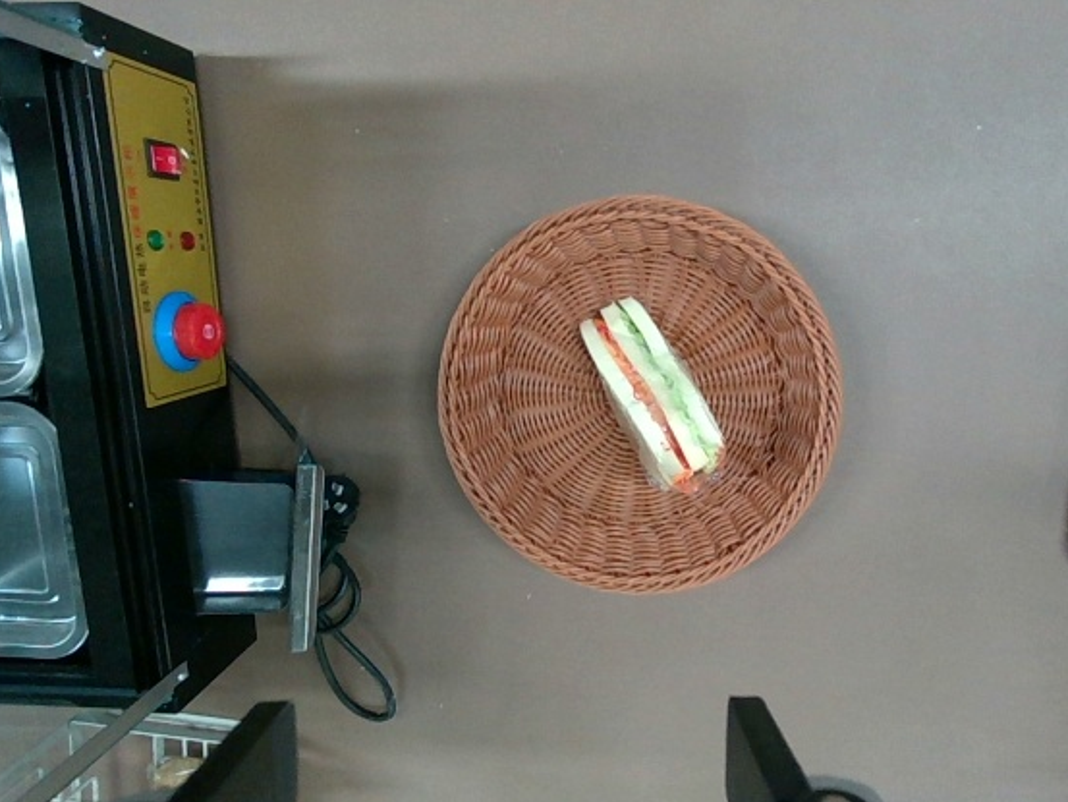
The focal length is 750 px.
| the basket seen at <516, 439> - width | 29cm |
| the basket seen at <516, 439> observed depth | 60cm |
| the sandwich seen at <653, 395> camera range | 50cm |
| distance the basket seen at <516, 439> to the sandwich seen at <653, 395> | 15cm |
